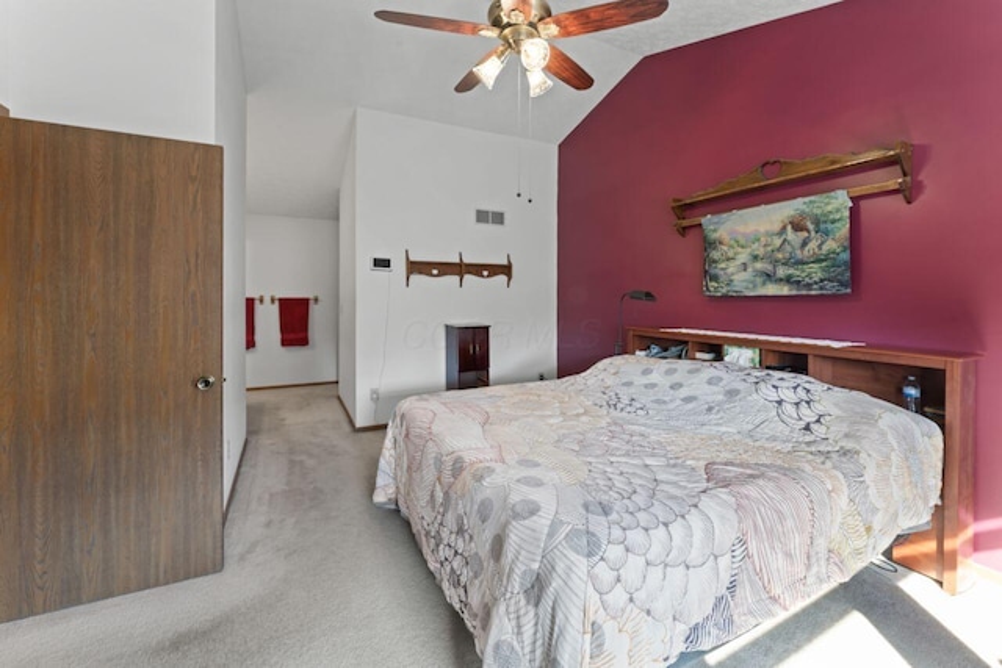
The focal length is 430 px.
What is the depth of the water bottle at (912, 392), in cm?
198.9
